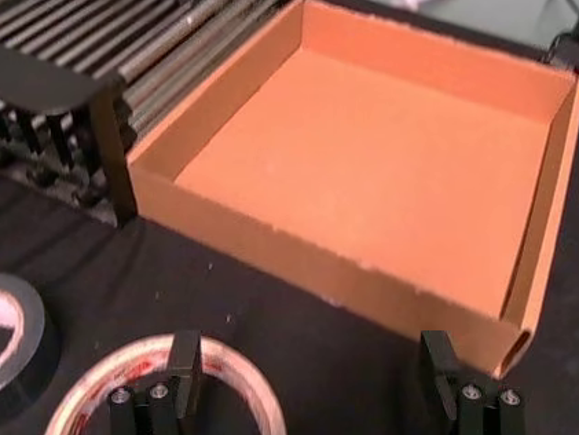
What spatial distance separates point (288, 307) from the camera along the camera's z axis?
26.0cm

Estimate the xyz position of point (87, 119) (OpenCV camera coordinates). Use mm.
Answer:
(-88, -43, 235)

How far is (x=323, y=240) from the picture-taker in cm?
28.7

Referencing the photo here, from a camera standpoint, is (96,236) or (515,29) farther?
(515,29)

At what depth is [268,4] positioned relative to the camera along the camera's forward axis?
14.48 inches

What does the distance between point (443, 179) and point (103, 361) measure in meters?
0.207

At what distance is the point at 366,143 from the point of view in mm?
338

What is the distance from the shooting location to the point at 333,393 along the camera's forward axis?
0.765 feet

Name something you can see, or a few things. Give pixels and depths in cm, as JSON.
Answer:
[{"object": "white tape", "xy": [69, 426], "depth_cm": 20.9}]

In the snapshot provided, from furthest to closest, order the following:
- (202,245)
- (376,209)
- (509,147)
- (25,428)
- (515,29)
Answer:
(515,29) > (509,147) > (376,209) > (202,245) > (25,428)

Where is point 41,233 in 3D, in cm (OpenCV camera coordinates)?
(-13.0, 0.8, 28.4)

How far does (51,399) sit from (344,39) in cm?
29.5

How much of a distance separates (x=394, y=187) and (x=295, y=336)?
111mm

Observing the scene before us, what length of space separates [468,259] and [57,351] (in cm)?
20.1

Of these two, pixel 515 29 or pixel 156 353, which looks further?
pixel 515 29

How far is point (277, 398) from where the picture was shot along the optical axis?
0.757 feet

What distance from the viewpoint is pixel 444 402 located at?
159mm

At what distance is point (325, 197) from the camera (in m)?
0.306
